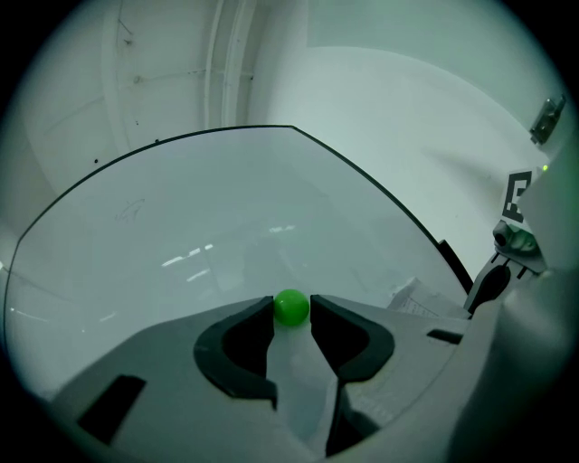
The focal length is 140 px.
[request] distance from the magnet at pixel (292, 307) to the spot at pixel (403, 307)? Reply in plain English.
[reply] Around 15.0 centimetres, point to point.
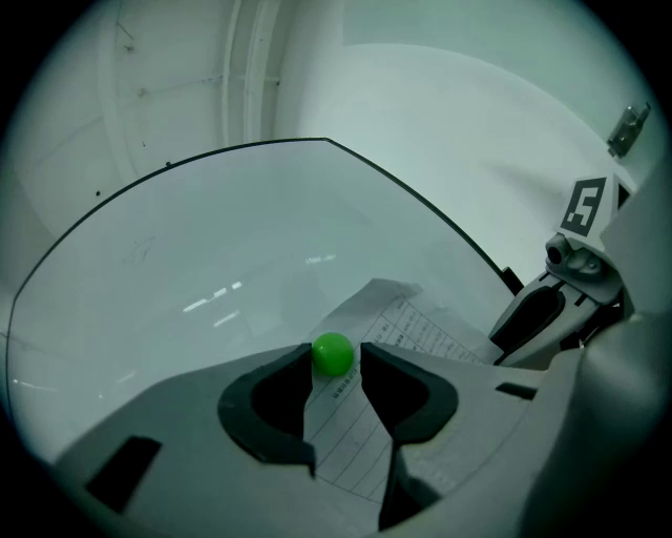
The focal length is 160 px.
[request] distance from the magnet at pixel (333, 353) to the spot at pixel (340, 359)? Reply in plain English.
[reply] Around 0.6 centimetres, point to point.
